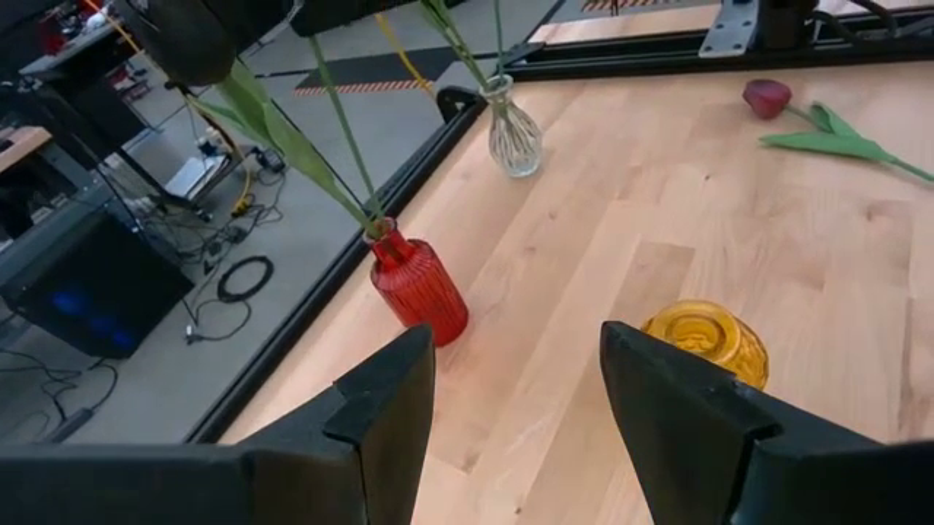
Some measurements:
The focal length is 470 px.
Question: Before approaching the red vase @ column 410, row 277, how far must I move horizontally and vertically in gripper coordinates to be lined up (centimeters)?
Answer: 5.9 cm left, 8.2 cm down.

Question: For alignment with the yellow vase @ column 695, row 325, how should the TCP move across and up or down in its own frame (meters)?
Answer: 0.112 m right, 0.063 m down.

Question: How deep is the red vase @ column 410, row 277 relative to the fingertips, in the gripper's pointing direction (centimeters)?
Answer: ~25.8 cm.

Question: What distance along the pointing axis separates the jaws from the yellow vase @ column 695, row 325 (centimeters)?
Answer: ~13.5 cm.

